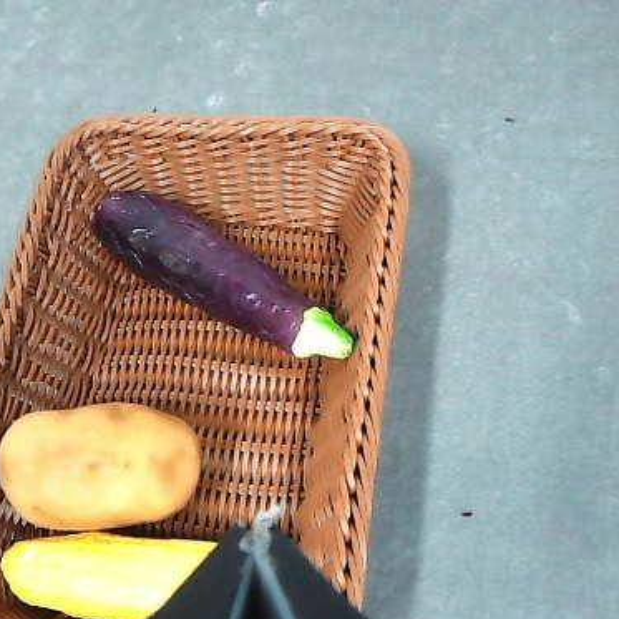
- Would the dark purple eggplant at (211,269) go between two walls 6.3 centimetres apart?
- yes
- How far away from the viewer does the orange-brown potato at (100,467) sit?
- Maybe 32 centimetres.
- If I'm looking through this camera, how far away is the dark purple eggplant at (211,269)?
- 37 centimetres from the camera.
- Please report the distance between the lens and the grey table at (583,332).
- Maybe 39 centimetres.
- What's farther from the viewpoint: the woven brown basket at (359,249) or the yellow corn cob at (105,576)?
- The woven brown basket is further away.
